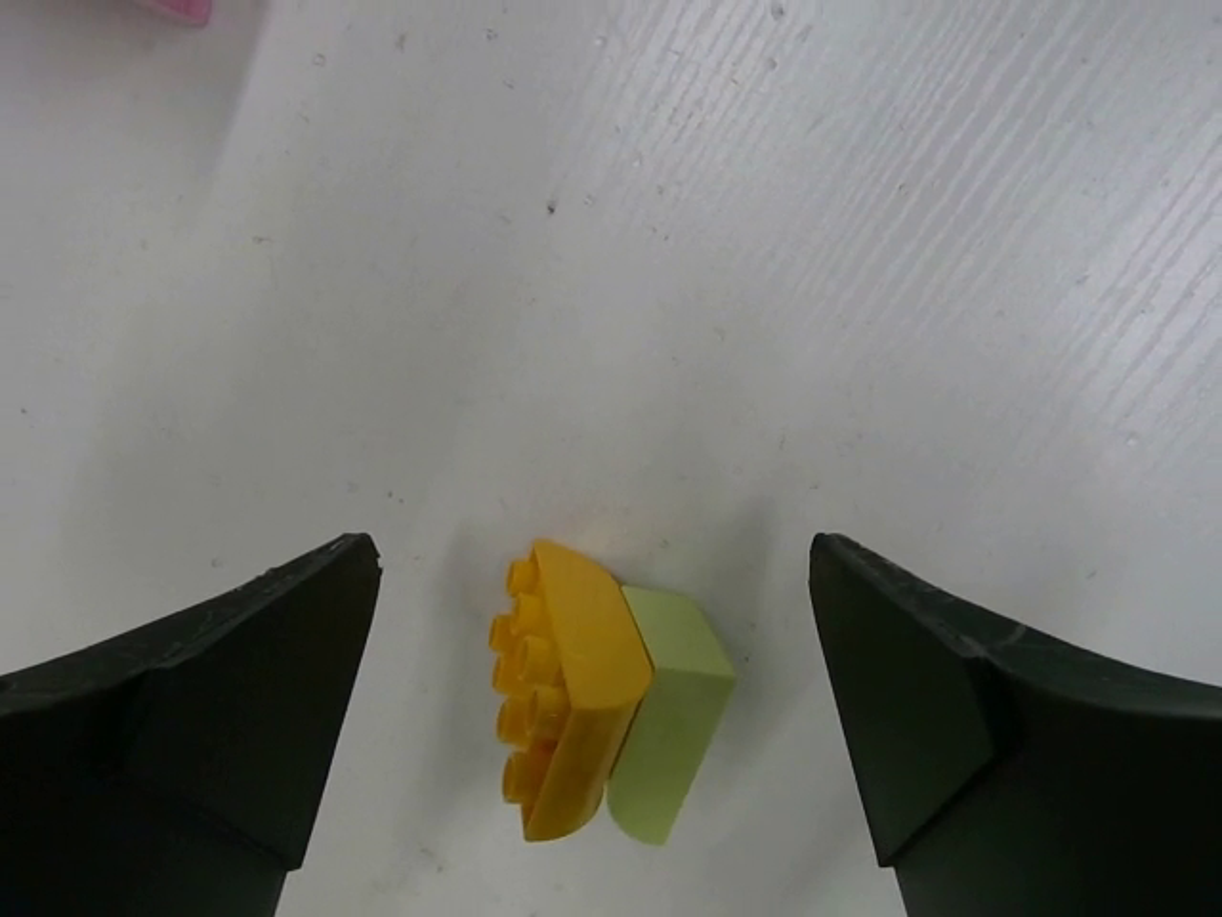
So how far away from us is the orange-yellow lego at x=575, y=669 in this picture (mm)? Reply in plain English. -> The estimated depth of the orange-yellow lego at x=575, y=669 from the camera is 137 mm.
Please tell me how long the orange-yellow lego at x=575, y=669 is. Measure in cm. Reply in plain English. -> From one end to the other, the orange-yellow lego at x=575, y=669 is roughly 6.2 cm.
